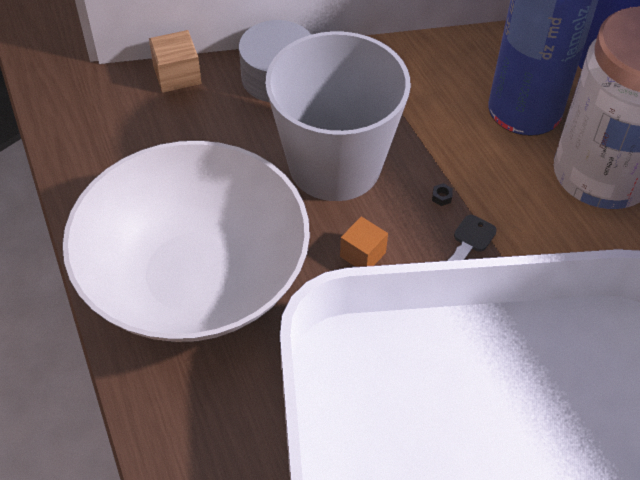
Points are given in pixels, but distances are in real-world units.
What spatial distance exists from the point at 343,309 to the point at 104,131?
0.23m

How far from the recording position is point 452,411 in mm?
552

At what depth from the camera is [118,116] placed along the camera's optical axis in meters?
0.69

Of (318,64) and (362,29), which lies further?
(362,29)

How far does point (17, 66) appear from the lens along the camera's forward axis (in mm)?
718

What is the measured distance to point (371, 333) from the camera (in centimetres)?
58.2

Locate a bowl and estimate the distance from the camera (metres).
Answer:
[186, 240], 0.621 metres

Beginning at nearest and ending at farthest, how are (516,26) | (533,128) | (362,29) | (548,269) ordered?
(548,269), (516,26), (533,128), (362,29)

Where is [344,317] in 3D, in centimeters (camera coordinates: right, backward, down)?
(1.5, -58.8, 4.7)

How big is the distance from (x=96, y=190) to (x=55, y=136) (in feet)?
0.34

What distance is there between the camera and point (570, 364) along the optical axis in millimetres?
571

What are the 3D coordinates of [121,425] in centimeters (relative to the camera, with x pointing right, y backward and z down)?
(-11.3, -54.9, 10.5)

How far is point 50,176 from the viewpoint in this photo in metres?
0.66

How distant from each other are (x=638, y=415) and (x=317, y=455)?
0.18 metres

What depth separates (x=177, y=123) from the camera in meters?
0.69

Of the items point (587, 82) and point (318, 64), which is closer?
point (587, 82)

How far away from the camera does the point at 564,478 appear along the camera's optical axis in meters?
0.53

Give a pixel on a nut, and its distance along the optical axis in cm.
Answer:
[443,190], 64.9 cm

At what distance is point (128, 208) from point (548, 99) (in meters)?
0.29
